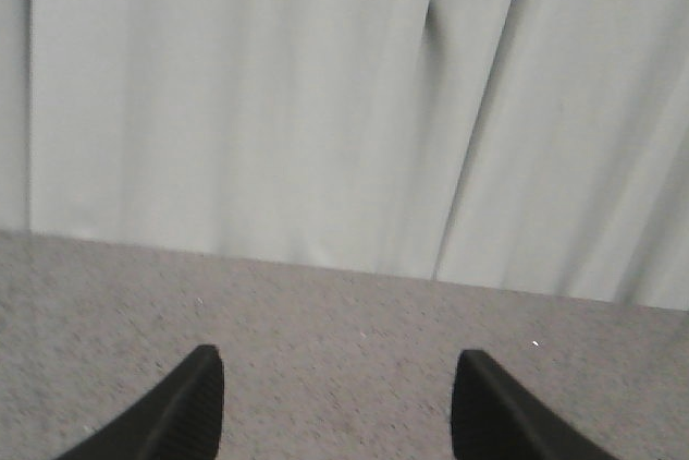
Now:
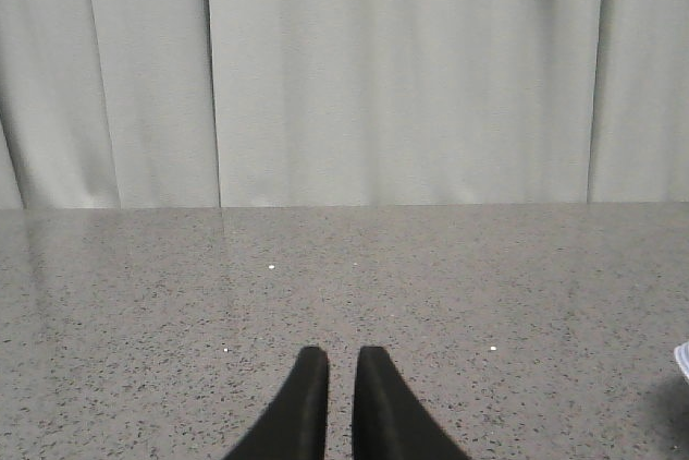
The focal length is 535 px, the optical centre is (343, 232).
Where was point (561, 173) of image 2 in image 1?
[414, 249]
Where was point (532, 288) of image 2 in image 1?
[360, 431]
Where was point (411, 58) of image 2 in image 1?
[287, 105]
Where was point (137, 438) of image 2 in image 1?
out of view
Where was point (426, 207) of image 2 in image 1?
[275, 266]
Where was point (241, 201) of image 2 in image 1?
[55, 227]
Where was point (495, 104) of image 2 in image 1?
[366, 174]
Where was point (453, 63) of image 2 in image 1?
[330, 123]
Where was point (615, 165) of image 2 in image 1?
[464, 249]
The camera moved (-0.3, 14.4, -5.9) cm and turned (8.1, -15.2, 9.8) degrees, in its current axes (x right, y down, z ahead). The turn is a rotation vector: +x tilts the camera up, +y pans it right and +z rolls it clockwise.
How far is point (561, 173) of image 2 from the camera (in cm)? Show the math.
In image 1: (414, 249)
Lens distortion: small
Corrected for the turn = (414, 249) rotated by (-8.1, 15.2, -9.8) degrees = (578, 303)
Shift in y = 303 - 173 = 130 px
Pixels from centre = 303 - 232 = 71 px
Depth = (focal length · move down - pixels from centre · move ahead) / shift = (535 · 14.4 - 71 · (-5.9)) / 130 = (7704 - (-418.9)) / 130 = 8122.9 / 130 = 62.5 cm
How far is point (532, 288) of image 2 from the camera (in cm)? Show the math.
In image 1: (360, 431)
Lens distortion: small
Corrected for the turn = (360, 431) rotated by (-8.1, 15.2, -9.8) degrees = (559, 517)
Shift in y = 517 - 288 = 229 px
Pixels from centre = 517 - 232 = 285 px
Depth = (focal length · move down - pixels from centre · move ahead) / shift = (535 · 14.4 - 285 · (-5.9)) / 229 = (7704 - (-1681.5)) / 229 = 9385.5 / 229 = 41.0 cm
